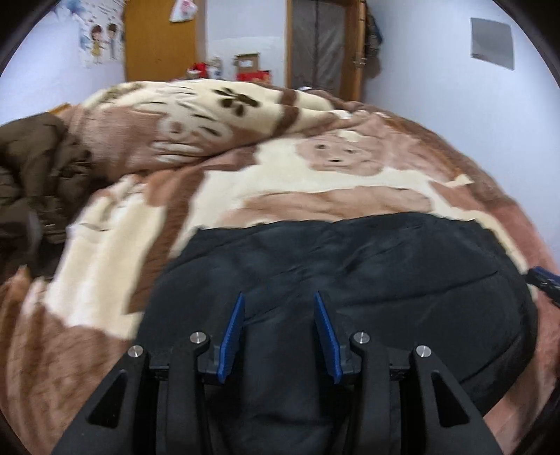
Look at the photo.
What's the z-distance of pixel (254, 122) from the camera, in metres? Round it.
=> 0.52 m
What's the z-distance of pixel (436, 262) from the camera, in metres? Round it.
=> 0.16 m
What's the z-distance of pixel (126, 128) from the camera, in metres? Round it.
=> 0.37 m
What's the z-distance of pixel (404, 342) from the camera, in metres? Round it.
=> 0.11 m
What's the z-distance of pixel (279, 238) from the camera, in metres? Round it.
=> 0.20 m
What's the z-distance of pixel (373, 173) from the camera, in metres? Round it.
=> 0.46 m
